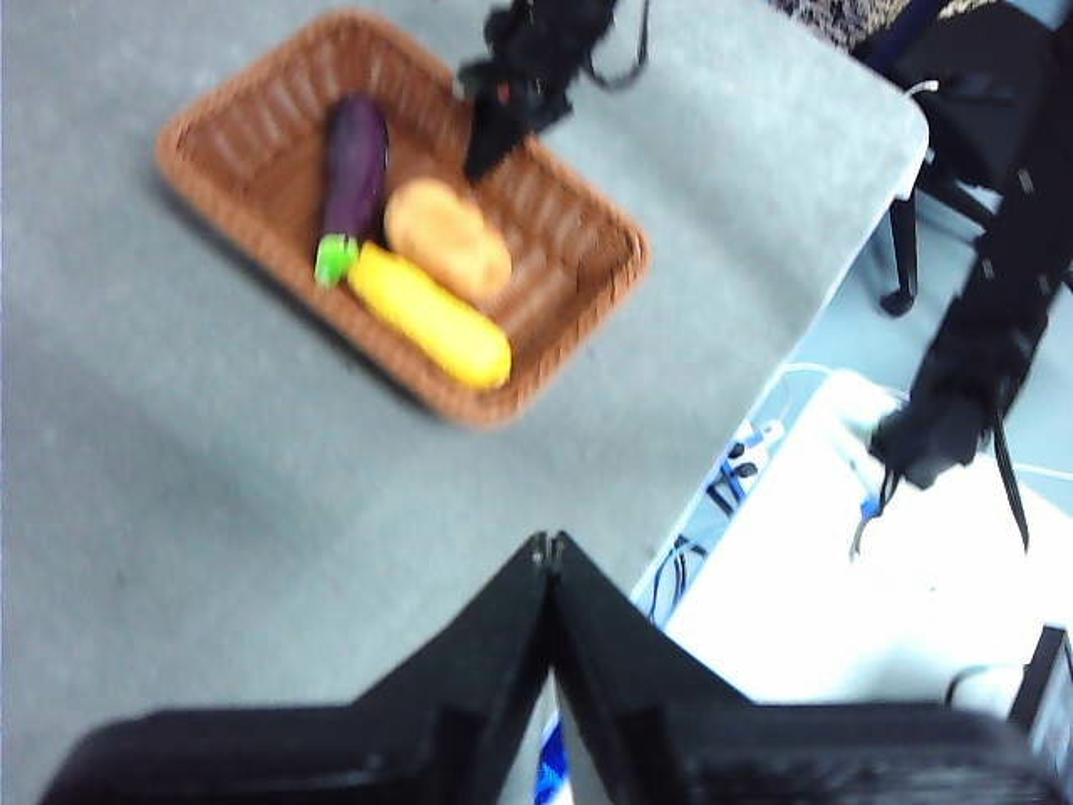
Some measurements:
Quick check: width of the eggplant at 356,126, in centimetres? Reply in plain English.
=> To grasp the eggplant at 356,126, the gripper must open about 3.9cm.
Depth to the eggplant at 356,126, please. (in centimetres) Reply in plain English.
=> The distance from the camera to the eggplant at 356,126 is 58.0cm.
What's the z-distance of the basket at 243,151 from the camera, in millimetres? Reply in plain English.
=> In camera coordinates, the basket at 243,151 has a depth of 573mm.
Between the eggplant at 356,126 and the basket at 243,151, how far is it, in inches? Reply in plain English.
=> The segment joining the basket at 243,151 and the eggplant at 356,126 has a length of 3.4in.
